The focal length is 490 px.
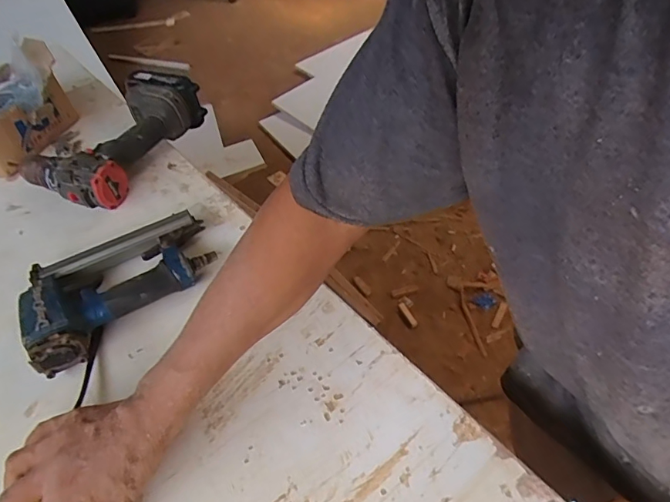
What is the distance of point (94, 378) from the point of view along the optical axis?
458 mm

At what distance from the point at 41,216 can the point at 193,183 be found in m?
0.20

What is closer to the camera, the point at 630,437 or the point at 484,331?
the point at 630,437

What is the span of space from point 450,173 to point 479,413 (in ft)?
3.53

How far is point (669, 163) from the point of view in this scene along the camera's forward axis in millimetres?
197

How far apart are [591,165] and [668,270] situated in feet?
0.19

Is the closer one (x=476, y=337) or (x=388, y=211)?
(x=388, y=211)

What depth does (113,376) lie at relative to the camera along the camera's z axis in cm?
46.1

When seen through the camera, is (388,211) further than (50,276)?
No

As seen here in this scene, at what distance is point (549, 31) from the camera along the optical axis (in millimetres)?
206

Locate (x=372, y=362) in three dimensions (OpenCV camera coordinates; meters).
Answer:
(0.035, 0.105, 0.461)

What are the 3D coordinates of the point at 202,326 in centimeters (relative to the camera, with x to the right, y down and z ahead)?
(-10.3, 5.9, 37.3)

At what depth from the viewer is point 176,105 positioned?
68.1 cm

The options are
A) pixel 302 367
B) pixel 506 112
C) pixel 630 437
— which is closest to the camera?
pixel 506 112

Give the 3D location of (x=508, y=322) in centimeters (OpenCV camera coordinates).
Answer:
(48.4, 20.2, 139.1)

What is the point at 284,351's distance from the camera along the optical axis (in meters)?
0.47

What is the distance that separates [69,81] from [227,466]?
0.74m

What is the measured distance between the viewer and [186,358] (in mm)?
368

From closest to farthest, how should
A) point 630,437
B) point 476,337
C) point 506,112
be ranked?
point 506,112 → point 630,437 → point 476,337

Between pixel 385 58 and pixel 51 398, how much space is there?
16.69 inches

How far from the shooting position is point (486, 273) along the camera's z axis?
149.9 centimetres

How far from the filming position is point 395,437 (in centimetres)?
41.2

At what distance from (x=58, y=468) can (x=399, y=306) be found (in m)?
1.16
